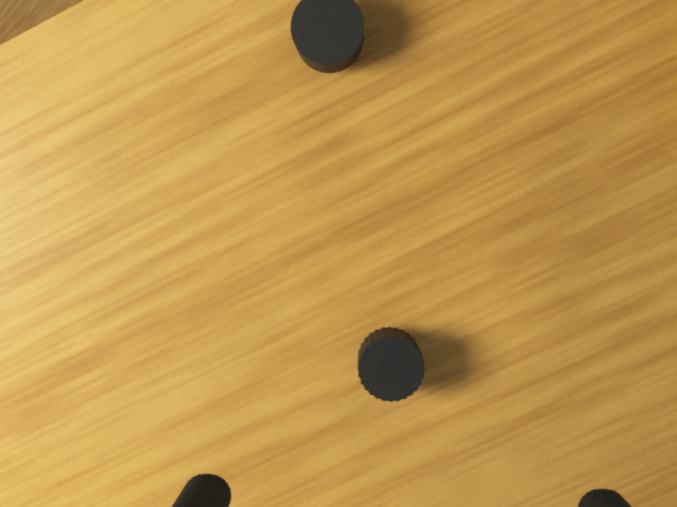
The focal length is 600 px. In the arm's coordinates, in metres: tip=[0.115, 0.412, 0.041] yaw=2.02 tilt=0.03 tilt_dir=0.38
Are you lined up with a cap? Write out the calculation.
Cap: pixel (390, 364)
Spot straight below the gripper: (385, 386)
Offset right in the picture: about 0.002 m
Offset up in the picture: about 0.008 m
Picture right, in the arm's axes = (cos(yaw), sin(yaw)) = (cos(2.02), sin(2.02)) = (-0.434, 0.901)
Picture up, in the arm's axes = (-sin(yaw), cos(yaw)) = (-0.901, -0.434)
Move = offset right * picture right + offset up * picture up = 0.002 * (-0.434, 0.901) + 0.008 * (-0.901, -0.434) = (-0.008, -0.002) m
New position = tip + move = (0.115, 0.412) + (-0.008, -0.002) = (0.107, 0.410) m
Distance to move = sqrt((-0.008)^2 + (-0.002)^2) = 0.008 m
Lined up (within 0.02 m)? 0.008 < 0.02, so yes
